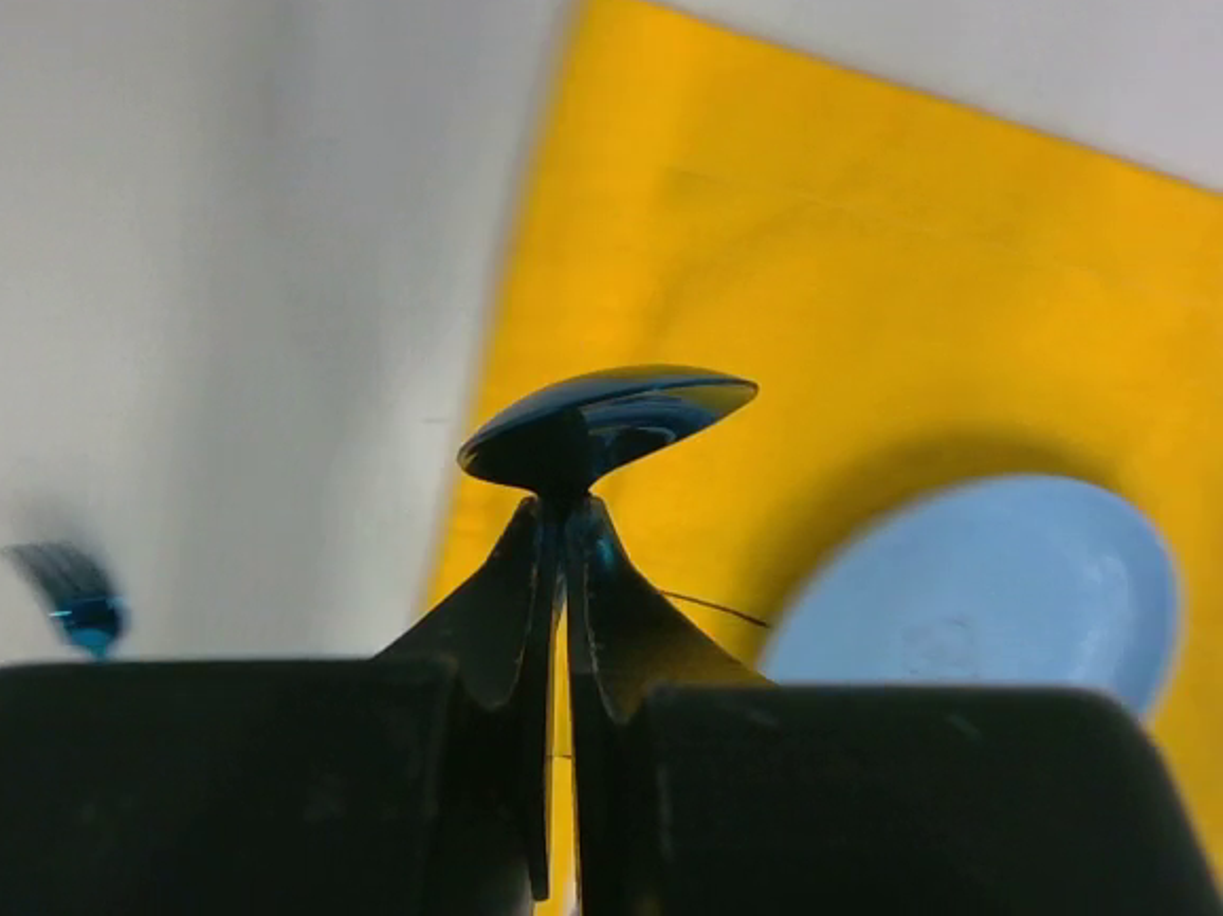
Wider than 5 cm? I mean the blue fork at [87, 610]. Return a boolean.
false

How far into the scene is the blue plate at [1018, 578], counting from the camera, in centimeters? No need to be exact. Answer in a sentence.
The camera is separated from the blue plate at [1018, 578] by 37 cm.

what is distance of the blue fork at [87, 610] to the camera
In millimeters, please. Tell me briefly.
The blue fork at [87, 610] sits 293 mm from the camera.

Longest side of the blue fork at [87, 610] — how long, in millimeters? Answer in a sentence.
The longest visible dimension of the blue fork at [87, 610] is 45 mm.

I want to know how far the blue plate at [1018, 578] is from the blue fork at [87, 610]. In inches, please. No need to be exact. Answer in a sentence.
The blue plate at [1018, 578] and the blue fork at [87, 610] sit about 15 in from each other.

